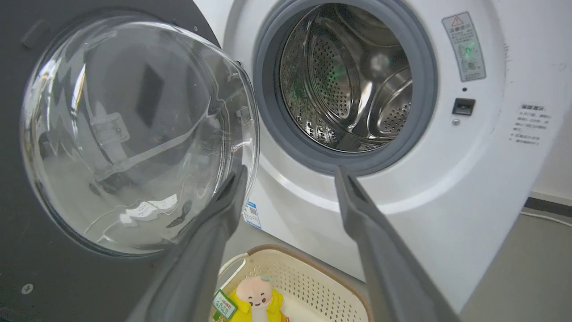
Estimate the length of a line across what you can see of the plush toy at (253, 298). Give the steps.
Real span ~ 11.1 cm
Edge pixels: (230, 298), (283, 298)
Span in pixels = 283 - 230 = 53 px
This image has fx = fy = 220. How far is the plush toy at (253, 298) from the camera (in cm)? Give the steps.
Depth = focal length * real span / span in pixels = 220 * 11.1 / 53 = 46.1 cm
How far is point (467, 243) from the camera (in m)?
0.338
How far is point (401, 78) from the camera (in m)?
0.633
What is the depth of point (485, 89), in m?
0.257
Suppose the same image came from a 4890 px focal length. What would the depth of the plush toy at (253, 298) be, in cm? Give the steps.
Depth = focal length * real span / span in pixels = 4890 * 11.1 / 53 = 1024.1 cm
